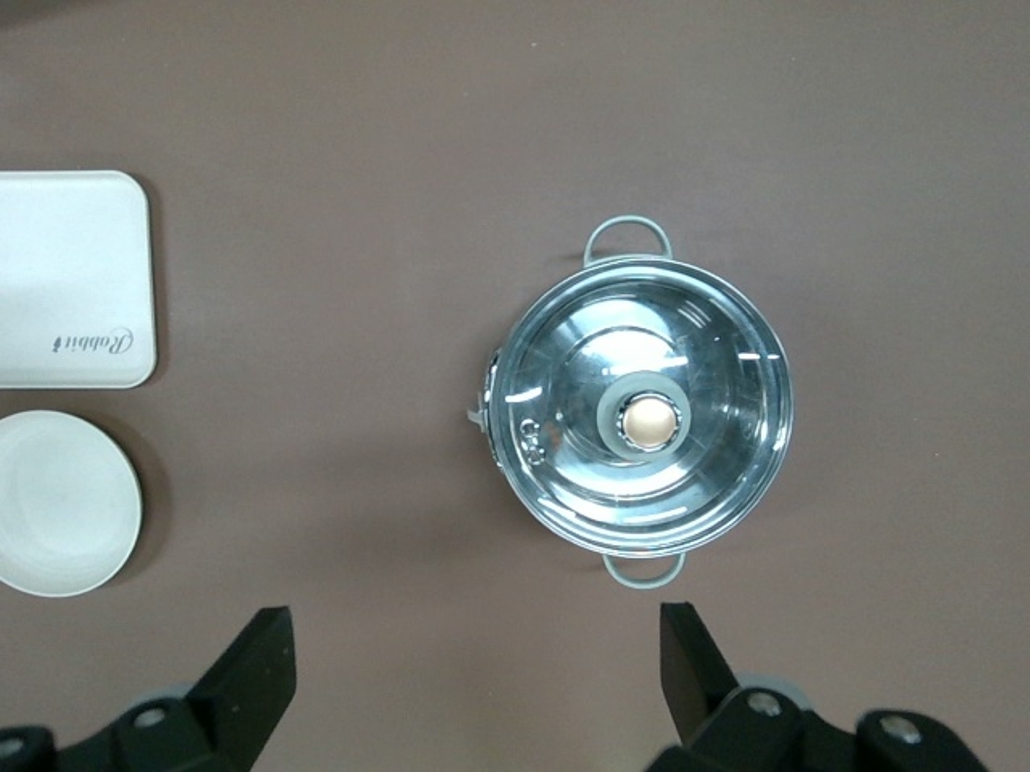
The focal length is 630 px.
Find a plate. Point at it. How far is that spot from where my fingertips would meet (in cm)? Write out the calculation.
Where the fingertips would meet: pixel (477, 615), depth ≈ 16.4 cm
Plate: pixel (61, 502), depth ≈ 66.1 cm
Forward = object depth − fingertip depth = 66.1 − 16.4 = 49.7 cm
Right of the fingertips ≈ -47.9 cm
Down from the fingertips ≈ 6.3 cm
Total distance = √(forward² + right² + down²) = √(49.7² + (-47.9)² + 6.3²) = 69.3 cm
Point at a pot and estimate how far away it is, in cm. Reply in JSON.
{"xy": [644, 422], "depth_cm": 44.8}
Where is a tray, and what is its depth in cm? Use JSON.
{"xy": [74, 274], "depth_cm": 63.8}
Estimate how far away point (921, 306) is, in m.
0.607
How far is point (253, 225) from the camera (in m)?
0.630
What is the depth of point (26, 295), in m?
0.641
